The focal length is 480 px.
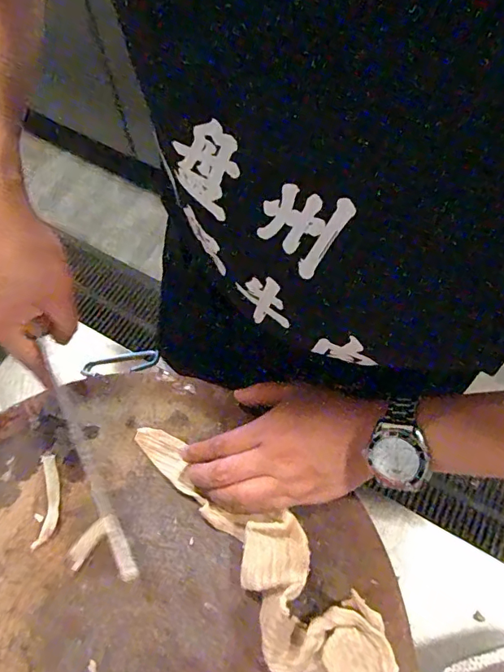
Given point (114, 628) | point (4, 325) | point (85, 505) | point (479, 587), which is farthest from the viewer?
point (479, 587)

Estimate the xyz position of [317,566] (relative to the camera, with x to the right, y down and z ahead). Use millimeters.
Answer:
(49, 172, 358)

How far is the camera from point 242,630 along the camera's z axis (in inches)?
13.44

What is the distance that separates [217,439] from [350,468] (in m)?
0.105

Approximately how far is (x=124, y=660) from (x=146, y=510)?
0.099 meters

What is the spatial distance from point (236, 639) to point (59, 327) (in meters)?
0.253

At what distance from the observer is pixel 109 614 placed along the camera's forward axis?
350mm

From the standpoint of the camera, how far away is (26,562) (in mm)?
366

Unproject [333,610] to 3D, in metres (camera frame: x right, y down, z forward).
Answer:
(0.056, 0.188, 0.330)

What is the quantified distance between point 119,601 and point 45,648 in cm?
5.7

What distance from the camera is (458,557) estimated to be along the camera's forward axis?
537 millimetres

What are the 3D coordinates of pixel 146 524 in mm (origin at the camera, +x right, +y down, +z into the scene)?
(-83, 149, 380)

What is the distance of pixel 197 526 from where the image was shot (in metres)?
0.378

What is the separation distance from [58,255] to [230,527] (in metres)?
0.240

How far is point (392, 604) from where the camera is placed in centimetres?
34.2

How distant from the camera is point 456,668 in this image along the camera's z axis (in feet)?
1.111

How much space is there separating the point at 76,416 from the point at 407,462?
27.3 centimetres

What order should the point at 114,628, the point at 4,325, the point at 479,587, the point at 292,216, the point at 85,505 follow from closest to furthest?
the point at 292,216 < the point at 4,325 < the point at 114,628 < the point at 85,505 < the point at 479,587

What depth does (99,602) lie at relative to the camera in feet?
1.161

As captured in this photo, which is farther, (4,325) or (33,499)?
(33,499)

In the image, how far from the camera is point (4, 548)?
371 mm

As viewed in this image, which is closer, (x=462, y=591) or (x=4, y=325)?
(x=4, y=325)

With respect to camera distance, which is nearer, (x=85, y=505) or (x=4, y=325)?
(x=4, y=325)
